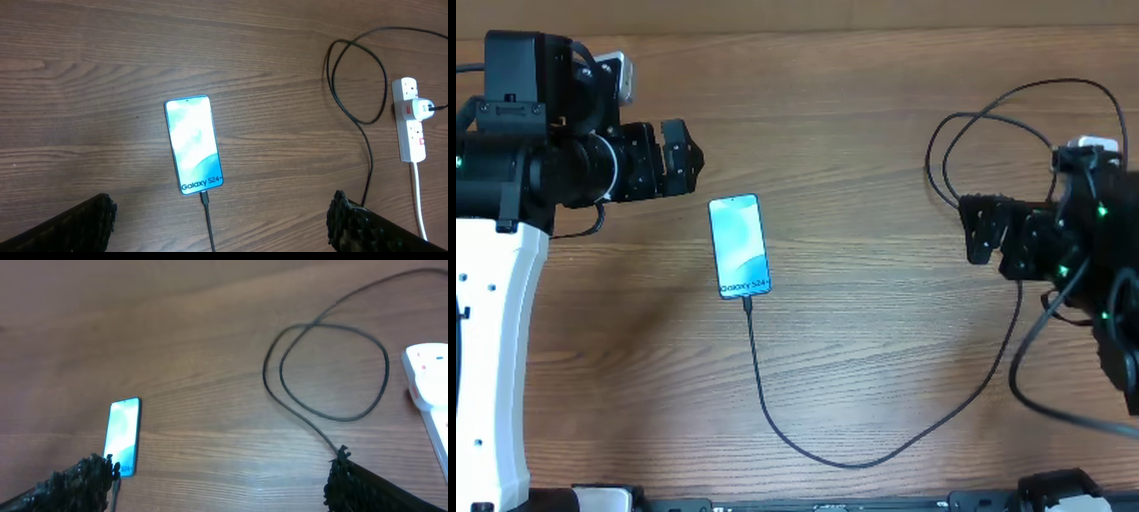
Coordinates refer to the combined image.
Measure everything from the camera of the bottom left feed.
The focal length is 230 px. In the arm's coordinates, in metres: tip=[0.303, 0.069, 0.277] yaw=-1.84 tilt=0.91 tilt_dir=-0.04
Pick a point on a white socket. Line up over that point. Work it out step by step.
White socket: pixel (428, 371)
Going straight down, the gripper lands at: (275, 487)
Error right in the image ≈ 0.216 m
Error up in the image ≈ 0.138 m
Image right, in the arm's axes = (cos(yaw), sin(yaw)) = (cos(-1.84), sin(-1.84)) = (-0.266, -0.964)
Image up, in the arm's axes = (-sin(yaw), cos(yaw)) = (0.964, -0.266)
Move = error right · image right + error up · image up = 0.216 · (-0.266, -0.964) + 0.138 · (0.964, -0.266) = (0.076, -0.245) m
Target = tip + move = (0.303, 0.069) + (0.076, -0.245) = (0.379, -0.176) m
Length of the move = √(0.076² + (-0.245)²) = 0.257 m
Lined up already (within 0.02 m)? 0.257 ≥ 0.02, so no
